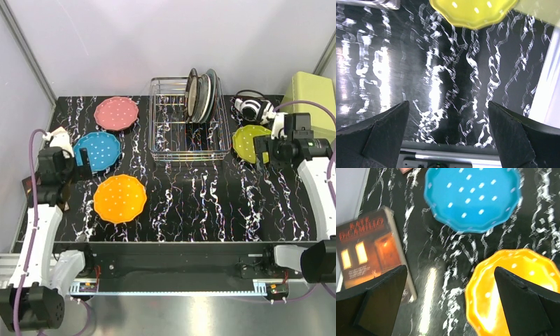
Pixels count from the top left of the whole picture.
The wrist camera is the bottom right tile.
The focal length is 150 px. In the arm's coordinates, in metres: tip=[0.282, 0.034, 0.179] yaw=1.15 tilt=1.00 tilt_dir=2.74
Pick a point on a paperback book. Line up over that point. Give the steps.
Paperback book: at (369, 247)
Going straight down, the gripper lands at: (454, 269)
Offset right in the image: about -0.171 m
Offset up in the image: about 0.042 m
Image right, in the arm's axes = (cos(yaw), sin(yaw)) = (cos(1.15), sin(1.15)) = (0.408, 0.913)
Image up, in the arm's axes = (-sin(yaw), cos(yaw)) = (-0.913, 0.408)
Move = offset right * image right + offset up * image up = -0.171 * (0.408, 0.913) + 0.042 * (-0.913, 0.408) = (-0.108, -0.139) m
Target = tip + move = (0.282, 0.034) + (-0.108, -0.139) = (0.174, -0.105) m
Length of the move = sqrt((-0.108)^2 + (-0.139)^2) = 0.176 m
Lined up already (within 0.02 m)? 0.176 >= 0.02, so no
